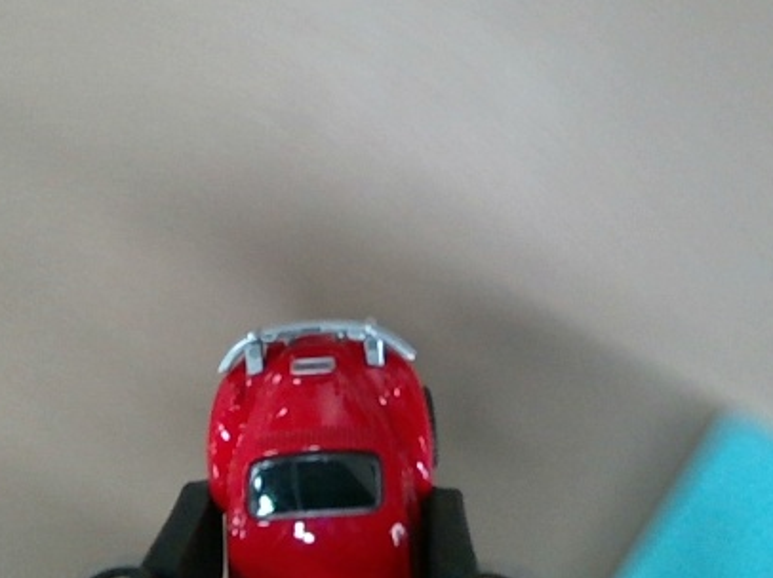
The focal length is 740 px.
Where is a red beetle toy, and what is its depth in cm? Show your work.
Pixel: (322, 424)
Endpoints: (227, 517), (419, 517)
Size in the image = 419 - 227 = 192 px
Real size: about 3.6 cm
Depth = focal length * real size / size in the image = 740 * 3.6 / 192 = 13.9 cm
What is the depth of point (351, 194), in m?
0.303
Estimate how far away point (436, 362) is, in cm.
31.1
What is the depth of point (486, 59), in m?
0.295
